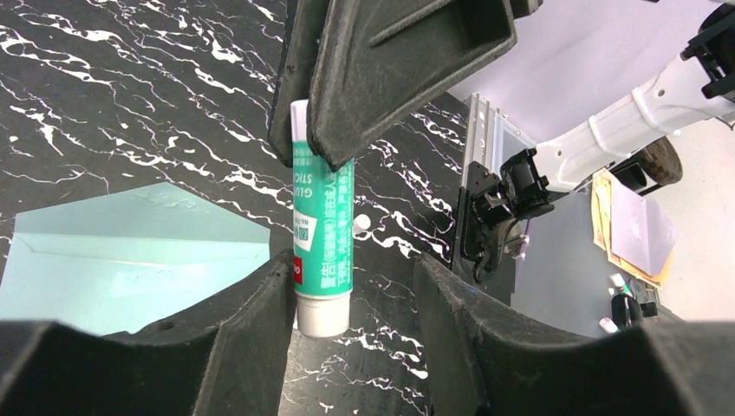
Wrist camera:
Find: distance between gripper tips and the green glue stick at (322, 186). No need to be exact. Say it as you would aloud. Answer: five centimetres
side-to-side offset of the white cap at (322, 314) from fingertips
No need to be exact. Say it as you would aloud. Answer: left one centimetre
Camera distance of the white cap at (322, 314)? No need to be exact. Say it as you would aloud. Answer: twelve centimetres
